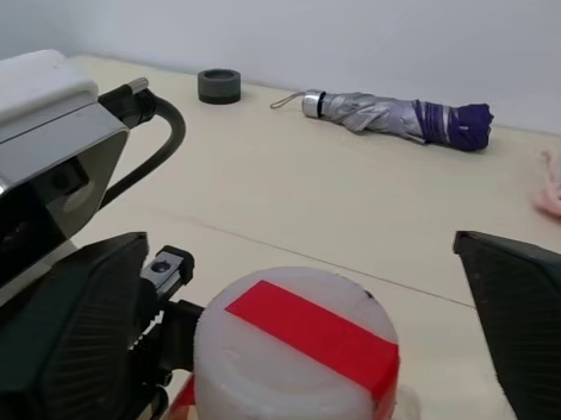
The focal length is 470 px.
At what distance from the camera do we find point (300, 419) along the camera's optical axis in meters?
0.08

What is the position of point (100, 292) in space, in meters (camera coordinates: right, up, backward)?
(-0.030, -0.014, -0.076)

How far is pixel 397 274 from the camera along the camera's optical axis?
1.172 ft

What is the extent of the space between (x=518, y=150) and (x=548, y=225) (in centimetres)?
16.7

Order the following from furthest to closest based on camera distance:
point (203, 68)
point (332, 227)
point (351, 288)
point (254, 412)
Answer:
point (203, 68) > point (332, 227) > point (351, 288) > point (254, 412)

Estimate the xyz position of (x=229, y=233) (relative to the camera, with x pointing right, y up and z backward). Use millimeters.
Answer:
(-43, -20, -390)

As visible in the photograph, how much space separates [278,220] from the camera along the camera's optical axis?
41.0cm

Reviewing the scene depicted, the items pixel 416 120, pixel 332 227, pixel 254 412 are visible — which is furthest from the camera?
pixel 416 120

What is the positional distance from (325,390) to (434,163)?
47.7 centimetres

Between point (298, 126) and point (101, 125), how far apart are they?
499mm

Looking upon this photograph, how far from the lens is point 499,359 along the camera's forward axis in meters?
0.09

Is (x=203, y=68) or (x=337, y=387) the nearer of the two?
(x=337, y=387)

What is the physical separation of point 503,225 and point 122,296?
1.342 ft

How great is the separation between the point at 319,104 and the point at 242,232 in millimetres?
274

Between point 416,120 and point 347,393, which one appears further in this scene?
point 416,120

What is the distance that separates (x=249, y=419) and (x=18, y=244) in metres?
0.07

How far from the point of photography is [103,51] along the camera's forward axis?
0.79m

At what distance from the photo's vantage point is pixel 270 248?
37.5 centimetres

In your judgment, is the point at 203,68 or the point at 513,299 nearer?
the point at 513,299

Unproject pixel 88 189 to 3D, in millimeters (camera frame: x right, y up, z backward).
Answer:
(-50, 5, -120)

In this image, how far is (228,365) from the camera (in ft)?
0.28

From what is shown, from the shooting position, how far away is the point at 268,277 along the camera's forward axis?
0.10m

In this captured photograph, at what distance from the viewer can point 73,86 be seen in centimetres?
10.5
